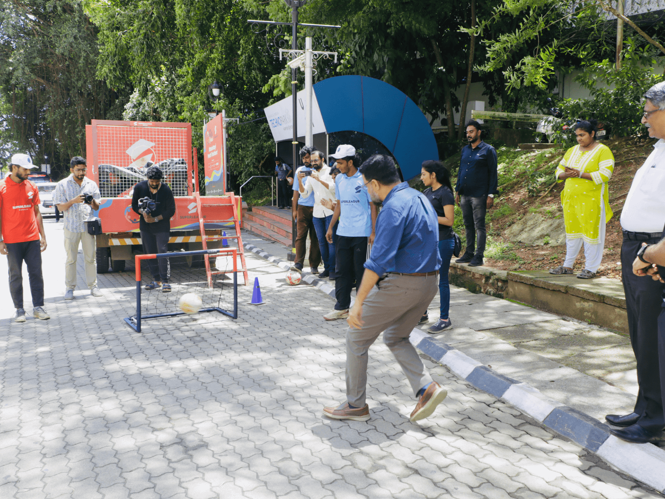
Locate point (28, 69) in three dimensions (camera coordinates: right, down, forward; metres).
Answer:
(-15.39, -9.09, 28.75)

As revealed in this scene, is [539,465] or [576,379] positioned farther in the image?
[576,379]

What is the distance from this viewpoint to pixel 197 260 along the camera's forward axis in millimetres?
11268

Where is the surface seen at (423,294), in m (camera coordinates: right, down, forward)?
(0.62, 0.31, 3.86)

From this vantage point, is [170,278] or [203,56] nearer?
[170,278]

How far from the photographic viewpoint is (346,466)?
3.43m

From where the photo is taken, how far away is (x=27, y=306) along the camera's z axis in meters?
7.92

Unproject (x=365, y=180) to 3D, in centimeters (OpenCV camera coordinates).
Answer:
(23, -49, 401)

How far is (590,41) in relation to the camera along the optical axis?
40.6ft

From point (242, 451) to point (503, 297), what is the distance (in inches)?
192

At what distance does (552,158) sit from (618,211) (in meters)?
3.71

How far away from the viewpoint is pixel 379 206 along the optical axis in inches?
271

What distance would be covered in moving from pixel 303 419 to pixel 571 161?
4.64 meters

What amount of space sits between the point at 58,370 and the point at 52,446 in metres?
1.70

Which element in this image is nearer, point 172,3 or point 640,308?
point 640,308

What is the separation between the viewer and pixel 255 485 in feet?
10.5

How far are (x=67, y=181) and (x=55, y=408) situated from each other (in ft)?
16.0

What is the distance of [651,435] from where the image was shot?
345cm

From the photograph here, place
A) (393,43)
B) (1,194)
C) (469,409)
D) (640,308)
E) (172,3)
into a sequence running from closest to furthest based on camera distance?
(640,308), (469,409), (1,194), (393,43), (172,3)

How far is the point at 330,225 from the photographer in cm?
765

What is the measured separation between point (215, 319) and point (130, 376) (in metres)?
2.17

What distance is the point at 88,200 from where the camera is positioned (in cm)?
839

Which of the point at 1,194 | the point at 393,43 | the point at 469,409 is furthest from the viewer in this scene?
the point at 393,43
